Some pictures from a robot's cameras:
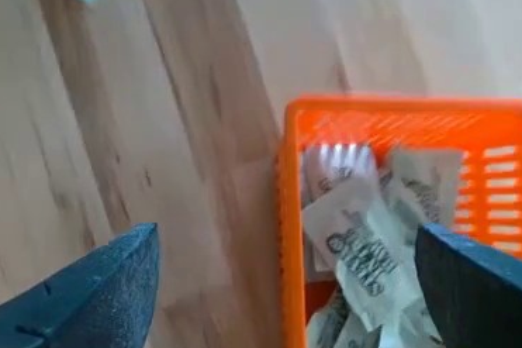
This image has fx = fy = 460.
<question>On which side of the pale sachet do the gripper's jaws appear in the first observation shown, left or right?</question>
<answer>left</answer>
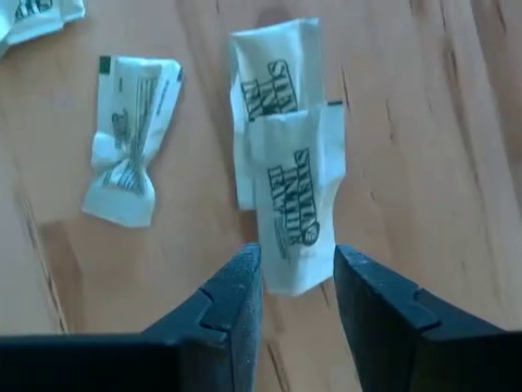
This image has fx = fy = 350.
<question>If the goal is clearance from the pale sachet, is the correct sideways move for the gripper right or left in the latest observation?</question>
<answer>right</answer>
